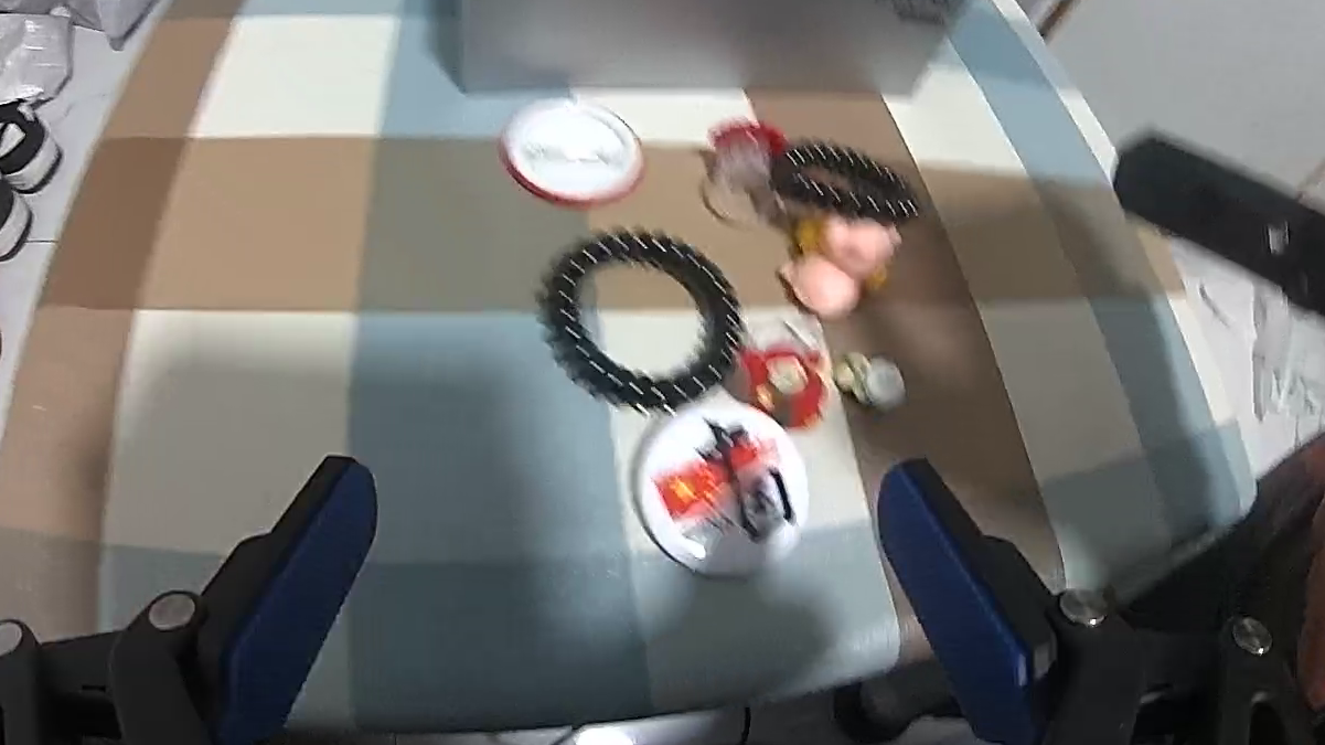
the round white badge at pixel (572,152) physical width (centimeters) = 4.3
